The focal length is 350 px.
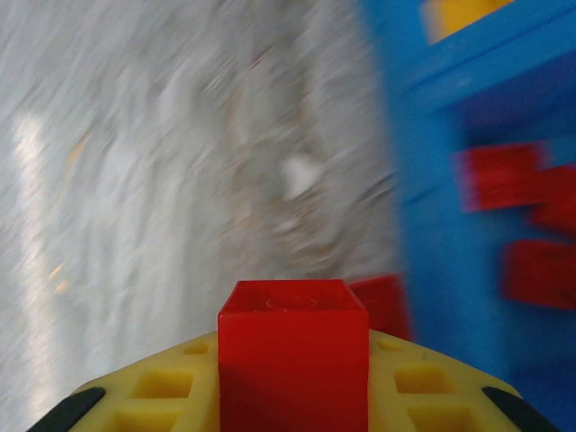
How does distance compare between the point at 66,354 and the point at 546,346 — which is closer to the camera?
the point at 66,354

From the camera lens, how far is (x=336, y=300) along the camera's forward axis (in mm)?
76

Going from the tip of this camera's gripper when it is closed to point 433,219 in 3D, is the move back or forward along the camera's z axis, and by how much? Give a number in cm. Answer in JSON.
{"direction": "forward", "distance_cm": 5.0}

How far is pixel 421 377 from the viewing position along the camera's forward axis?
68 millimetres

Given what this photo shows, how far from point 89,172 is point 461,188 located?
17.0cm

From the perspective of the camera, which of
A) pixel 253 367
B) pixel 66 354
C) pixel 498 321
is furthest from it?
pixel 498 321

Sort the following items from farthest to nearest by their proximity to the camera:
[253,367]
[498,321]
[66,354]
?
[498,321]
[66,354]
[253,367]

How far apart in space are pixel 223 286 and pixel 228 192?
4.8 centimetres

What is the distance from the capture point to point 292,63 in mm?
195

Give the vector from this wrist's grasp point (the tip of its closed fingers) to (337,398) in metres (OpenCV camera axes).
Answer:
(0.008, 0.001, -0.024)

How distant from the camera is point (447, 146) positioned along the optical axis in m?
0.140

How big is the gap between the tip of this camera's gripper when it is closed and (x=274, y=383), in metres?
0.025

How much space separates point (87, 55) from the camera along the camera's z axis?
178mm

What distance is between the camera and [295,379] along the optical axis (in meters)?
0.068

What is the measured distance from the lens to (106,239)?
0.553 ft

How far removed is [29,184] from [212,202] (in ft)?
0.284

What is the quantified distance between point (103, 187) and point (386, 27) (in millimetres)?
154

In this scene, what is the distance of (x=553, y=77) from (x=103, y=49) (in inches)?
7.86

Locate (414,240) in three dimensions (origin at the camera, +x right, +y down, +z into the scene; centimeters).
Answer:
(5.7, 1.1, 15.9)

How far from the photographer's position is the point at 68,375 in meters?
0.159

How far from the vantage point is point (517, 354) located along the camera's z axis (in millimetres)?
191

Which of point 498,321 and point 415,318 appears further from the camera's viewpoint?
point 498,321

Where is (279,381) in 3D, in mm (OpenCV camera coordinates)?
(-2, 32, 69)

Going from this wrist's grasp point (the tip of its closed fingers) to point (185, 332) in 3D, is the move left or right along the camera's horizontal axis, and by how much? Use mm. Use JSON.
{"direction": "left", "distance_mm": 51}

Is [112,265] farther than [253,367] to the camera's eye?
Yes

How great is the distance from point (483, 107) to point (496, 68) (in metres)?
0.024

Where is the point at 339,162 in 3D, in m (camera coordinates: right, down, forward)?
(0.028, -0.029, 0.192)
